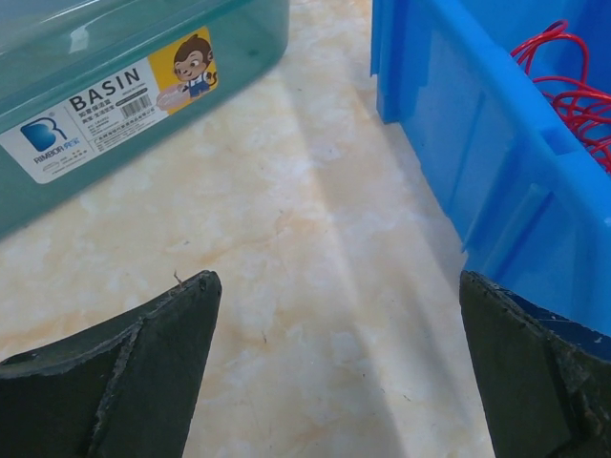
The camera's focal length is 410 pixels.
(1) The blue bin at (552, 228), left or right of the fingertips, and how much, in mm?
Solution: 70mm right
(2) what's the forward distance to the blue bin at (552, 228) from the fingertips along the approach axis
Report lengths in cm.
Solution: Around 0.6cm
